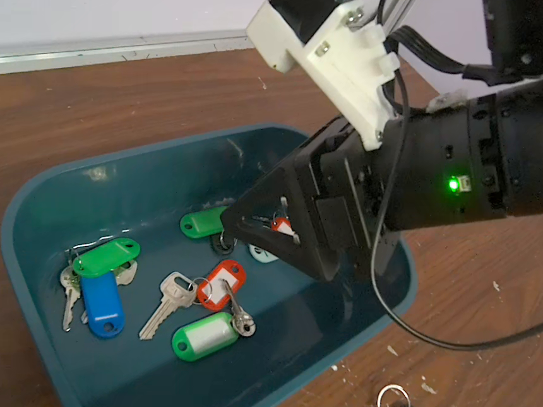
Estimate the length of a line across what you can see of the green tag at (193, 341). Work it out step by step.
Real size ≈ 4.1 cm
Opposite edges: (173, 350), (232, 326)
Size in the image = √((232 - 173)² + (350 - 326)²) = 64 px
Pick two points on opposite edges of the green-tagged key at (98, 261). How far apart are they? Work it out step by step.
Real size ≈ 4.7 cm
Opposite edges: (76, 272), (137, 243)
Size in the image = √((137 - 76)² + (272 - 243)²) = 68 px
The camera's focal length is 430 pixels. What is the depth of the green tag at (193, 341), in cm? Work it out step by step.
Depth = focal length · real size / size in the image = 430 · 4.1 / 64 = 27.5 cm
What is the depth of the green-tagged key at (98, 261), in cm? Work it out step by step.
Depth = focal length · real size / size in the image = 430 · 4.7 / 68 = 29.7 cm
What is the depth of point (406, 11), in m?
0.69
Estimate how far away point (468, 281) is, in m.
0.42
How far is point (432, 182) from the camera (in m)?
0.20
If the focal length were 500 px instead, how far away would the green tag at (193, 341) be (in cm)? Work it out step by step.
Depth = focal length · real size / size in the image = 500 · 4.1 / 64 = 32.0 cm
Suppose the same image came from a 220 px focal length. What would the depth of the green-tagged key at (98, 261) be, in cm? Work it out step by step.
Depth = focal length · real size / size in the image = 220 · 4.7 / 68 = 15.2 cm
